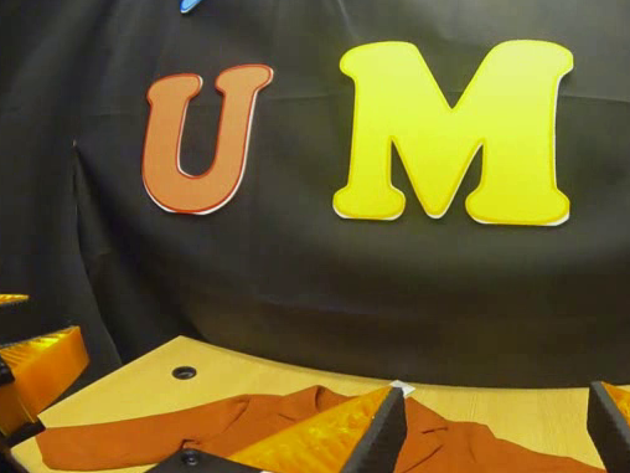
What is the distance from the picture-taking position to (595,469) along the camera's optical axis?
1.166 feet

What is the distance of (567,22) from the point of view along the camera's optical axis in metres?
0.44

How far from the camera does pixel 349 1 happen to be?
58.9 cm

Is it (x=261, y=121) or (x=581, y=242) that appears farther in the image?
(x=261, y=121)

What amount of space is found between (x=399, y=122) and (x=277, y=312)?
1.444ft

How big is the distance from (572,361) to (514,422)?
0.17 meters

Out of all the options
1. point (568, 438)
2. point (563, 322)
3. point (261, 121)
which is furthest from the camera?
point (261, 121)

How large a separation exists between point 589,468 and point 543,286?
326 millimetres

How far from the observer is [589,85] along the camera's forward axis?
0.43m

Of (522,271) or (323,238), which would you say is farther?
(323,238)

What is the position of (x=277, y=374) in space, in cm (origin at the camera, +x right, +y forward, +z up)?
(-10.1, 78.3, -30.9)

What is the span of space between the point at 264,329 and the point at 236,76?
53.9cm

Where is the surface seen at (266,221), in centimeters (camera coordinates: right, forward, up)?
(-8.7, 69.5, 2.7)

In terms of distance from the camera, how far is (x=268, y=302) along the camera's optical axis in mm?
742

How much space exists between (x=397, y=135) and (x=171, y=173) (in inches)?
18.58

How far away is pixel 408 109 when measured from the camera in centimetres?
55.6

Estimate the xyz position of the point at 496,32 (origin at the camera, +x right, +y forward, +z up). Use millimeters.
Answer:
(245, 489, 356)

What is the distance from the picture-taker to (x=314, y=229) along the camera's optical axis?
0.66 meters

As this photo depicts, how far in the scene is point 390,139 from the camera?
576mm

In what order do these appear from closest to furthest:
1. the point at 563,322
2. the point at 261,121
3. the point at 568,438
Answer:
the point at 568,438, the point at 563,322, the point at 261,121

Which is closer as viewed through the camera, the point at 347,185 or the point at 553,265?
the point at 553,265

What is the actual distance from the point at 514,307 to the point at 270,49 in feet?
2.16

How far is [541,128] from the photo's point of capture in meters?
0.47
